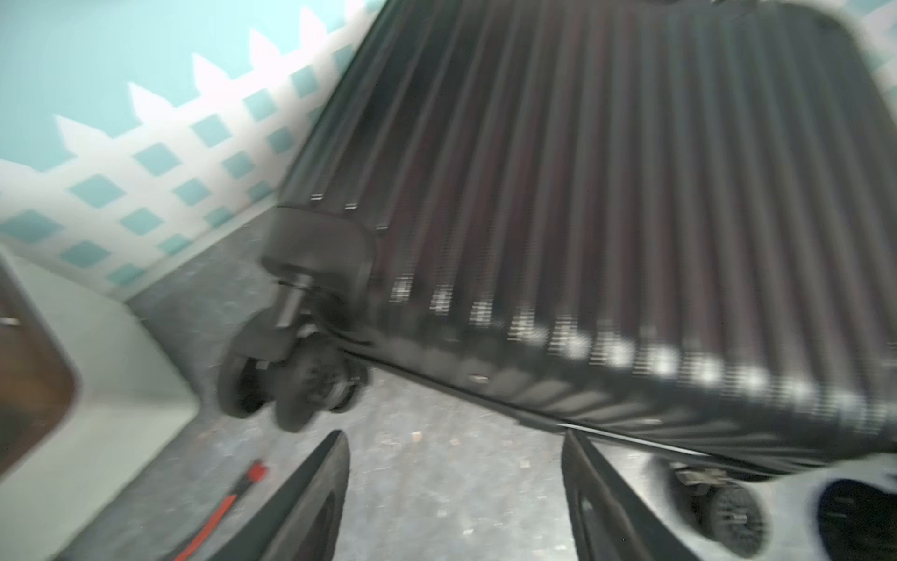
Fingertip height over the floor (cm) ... 24.8
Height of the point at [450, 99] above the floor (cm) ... 21.2
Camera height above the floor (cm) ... 35.5
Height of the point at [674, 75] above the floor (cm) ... 21.6
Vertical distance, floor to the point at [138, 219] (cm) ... 3.6
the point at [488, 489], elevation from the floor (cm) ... 0.0
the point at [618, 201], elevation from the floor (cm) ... 21.3
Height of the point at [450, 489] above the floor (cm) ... 0.0
